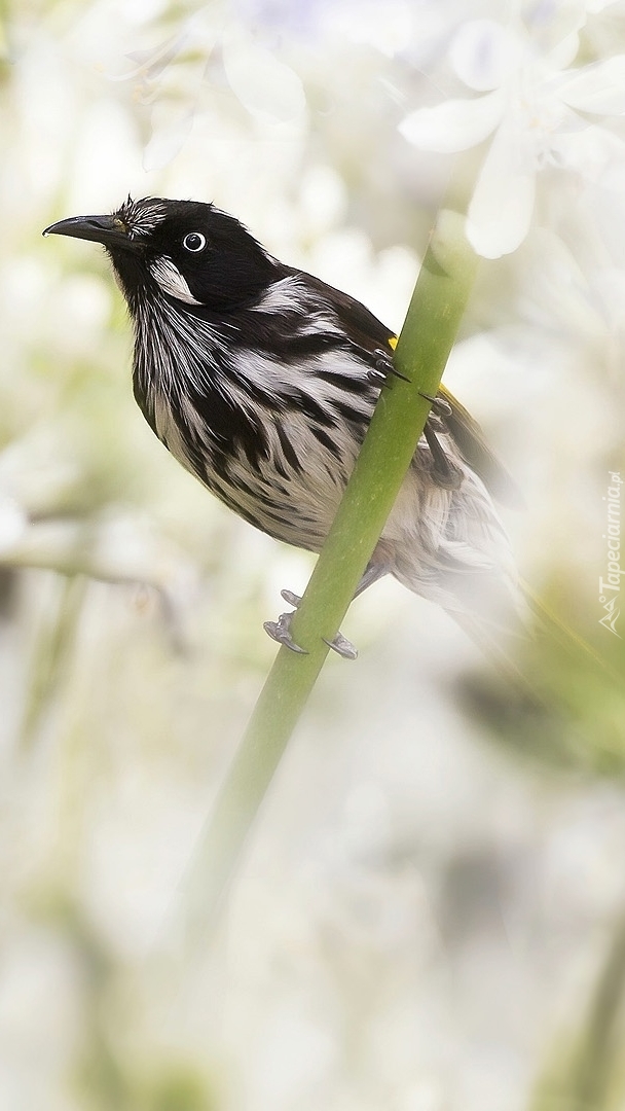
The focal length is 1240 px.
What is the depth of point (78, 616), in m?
0.274
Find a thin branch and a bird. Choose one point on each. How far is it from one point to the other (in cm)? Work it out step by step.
Thin branch: at (337, 559), depth ≈ 24.4 cm
Bird: at (296, 405), depth ≈ 25.8 cm
Gap across the image ≈ 3.3 cm
Depth gap = 25.8 − 24.4 = 1.4 cm
Distance = √(gap across the image² + depth gap²) = √(3.3² + 1.4²) = 3.6 cm
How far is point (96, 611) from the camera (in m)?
0.275
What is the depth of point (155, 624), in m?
0.274
